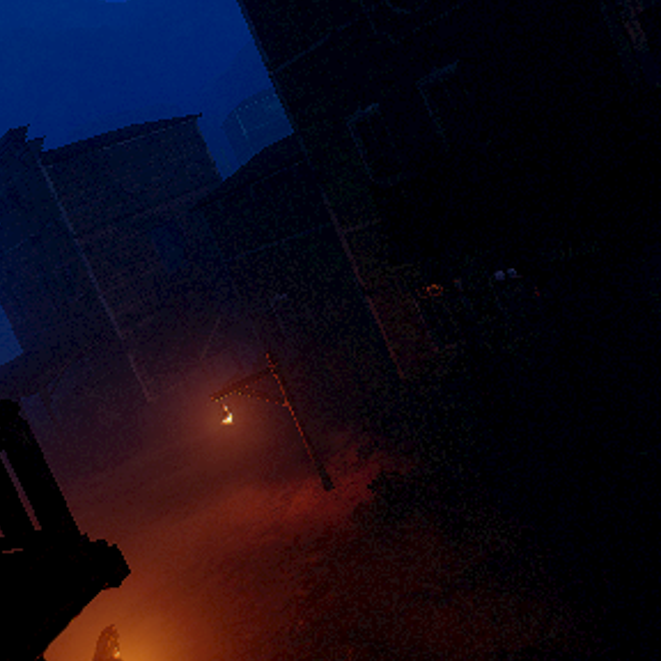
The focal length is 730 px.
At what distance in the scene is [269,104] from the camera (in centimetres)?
6269

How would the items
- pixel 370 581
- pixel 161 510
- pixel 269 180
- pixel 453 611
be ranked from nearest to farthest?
pixel 453 611
pixel 370 581
pixel 161 510
pixel 269 180

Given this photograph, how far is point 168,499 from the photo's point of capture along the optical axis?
66.8ft

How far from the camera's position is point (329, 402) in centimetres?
2253

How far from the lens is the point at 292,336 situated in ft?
82.3

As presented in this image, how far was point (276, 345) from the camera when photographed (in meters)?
25.4

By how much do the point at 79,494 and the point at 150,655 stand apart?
12151 mm

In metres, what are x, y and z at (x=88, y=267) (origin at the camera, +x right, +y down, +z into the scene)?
(-9.52, -2.48, 27.81)

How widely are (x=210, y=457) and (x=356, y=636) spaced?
11.6m

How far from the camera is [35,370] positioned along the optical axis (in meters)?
28.2

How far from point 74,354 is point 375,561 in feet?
57.6

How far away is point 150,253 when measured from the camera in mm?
29811

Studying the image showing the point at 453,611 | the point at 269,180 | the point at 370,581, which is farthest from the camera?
the point at 269,180

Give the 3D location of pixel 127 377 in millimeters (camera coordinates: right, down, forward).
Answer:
(-8287, 1884, 29325)

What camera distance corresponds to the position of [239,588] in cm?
1421

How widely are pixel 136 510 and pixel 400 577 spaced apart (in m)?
10.4

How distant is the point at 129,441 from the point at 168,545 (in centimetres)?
1118

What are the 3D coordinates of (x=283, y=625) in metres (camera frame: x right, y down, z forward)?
(-0.83, 4.80, 12.53)

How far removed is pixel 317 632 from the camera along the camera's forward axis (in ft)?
39.4

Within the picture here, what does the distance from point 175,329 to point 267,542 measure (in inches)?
508

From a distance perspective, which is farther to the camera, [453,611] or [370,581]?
[370,581]

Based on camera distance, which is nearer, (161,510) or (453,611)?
(453,611)

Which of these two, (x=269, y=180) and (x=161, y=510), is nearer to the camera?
(x=161, y=510)
